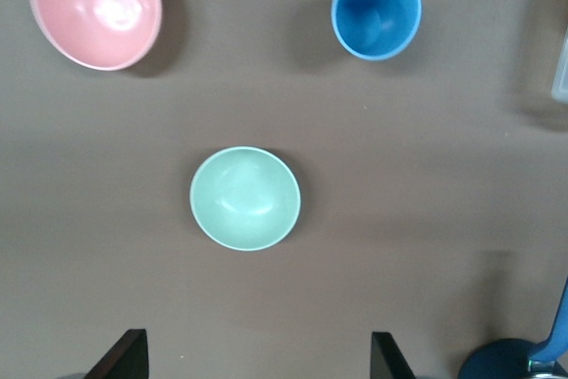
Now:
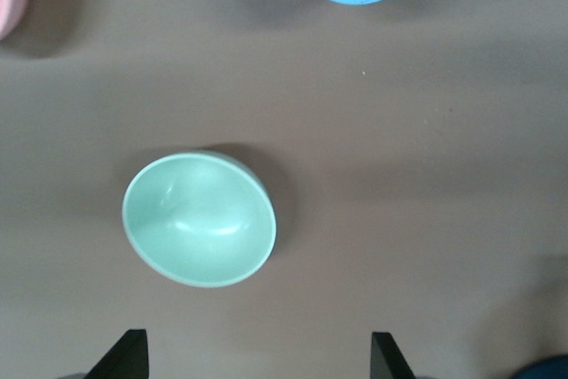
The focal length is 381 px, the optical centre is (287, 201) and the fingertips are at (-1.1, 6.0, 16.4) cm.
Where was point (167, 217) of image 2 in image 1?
[217, 196]
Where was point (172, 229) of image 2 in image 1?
[218, 205]
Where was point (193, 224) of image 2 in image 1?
[235, 204]
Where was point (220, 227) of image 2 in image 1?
[254, 209]
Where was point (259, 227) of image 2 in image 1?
[286, 209]
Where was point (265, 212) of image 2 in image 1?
[293, 197]
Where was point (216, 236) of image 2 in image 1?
[250, 214]
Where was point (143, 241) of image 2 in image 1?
[199, 210]
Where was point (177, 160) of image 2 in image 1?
[238, 150]
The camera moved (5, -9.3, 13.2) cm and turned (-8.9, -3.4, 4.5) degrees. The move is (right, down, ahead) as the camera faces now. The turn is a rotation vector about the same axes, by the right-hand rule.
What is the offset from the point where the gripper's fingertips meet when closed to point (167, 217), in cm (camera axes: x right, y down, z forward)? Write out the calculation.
In image 1: (217, 196)
Lens distortion: small
Without the rotation = (217, 196) rotated by (8.9, 3.4, -4.5) degrees = (237, 141)
Parallax in y = 141 − 217 = -76 px
Pixels from centre = 141 − 201 = -60 px
Depth = (focal length × move down − pixels from centre × move ahead) / parallax = (381 × (-9.3) − (-60) × 13.2) / (-76) = (-3543.3 − (-792)) / (-76) = -2751.3 / (-76) = 36.2 cm
Right of the camera = (x − centre x) × depth / focal length = (167 − 287) × 36.2 / 381 = -11.4 cm
Down from the camera = (y − centre y) × depth / focal length = (217 − 201) × 36.2 / 381 = 1.5 cm
Offset = (right, down, depth) − fingertips = (-11.4, 1.5, 36.2) − (-1.1, 6.0, 16.4) = (-10.3, -4.5, 19.8) cm
Between the fingers? no
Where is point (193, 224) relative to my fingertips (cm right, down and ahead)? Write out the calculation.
In image 1: (235, 204)
Lens distortion: small
Without the rotation = (235, 204) rotated by (8.9, 3.4, -4.5) degrees = (256, 148)
Parallax in y = 148 − 224 = -76 px
Pixels from centre = 148 − 201 = -53 px
Depth = (focal length × move down − pixels from centre × move ahead) / parallax = (381 × (-9.3) − (-53) × 13.2) / (-76) = (-3543.3 − (-699.6)) / (-76) = -2843.7 / (-76) = 37.4 cm
Right of the camera = (x − centre x) × depth / focal length = (193 − 287) × 37.4 / 381 = -9.2 cm
Down from the camera = (y − centre y) × depth / focal length = (224 − 201) × 37.4 / 381 = 2.3 cm
Offset = (right, down, depth) − fingertips = (-9.2, 2.3, 37.4) − (-1.1, 6.0, 16.4) = (-8.1, -3.7, 21.0) cm
Between the fingers? no
